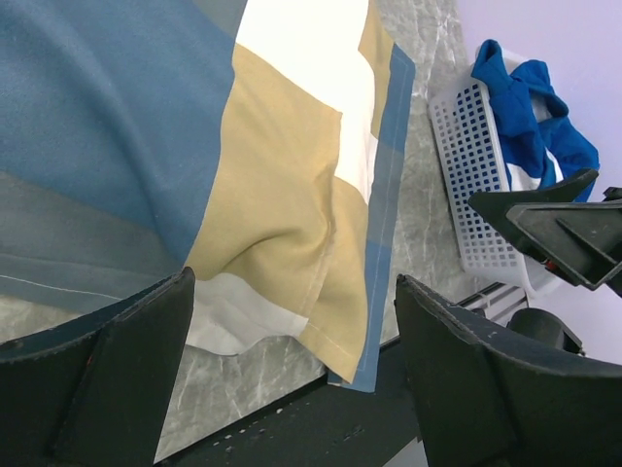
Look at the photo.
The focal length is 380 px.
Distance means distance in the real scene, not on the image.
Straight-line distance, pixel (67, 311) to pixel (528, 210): 33.3 centimetres.
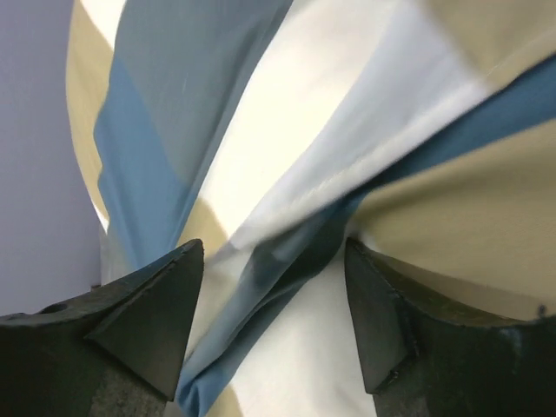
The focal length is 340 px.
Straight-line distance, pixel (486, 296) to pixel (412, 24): 8.8 centimetres.
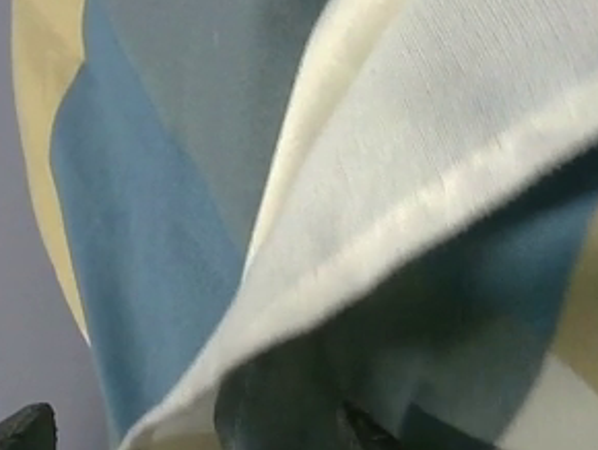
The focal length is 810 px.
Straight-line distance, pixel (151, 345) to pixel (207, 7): 10.7 centimetres.
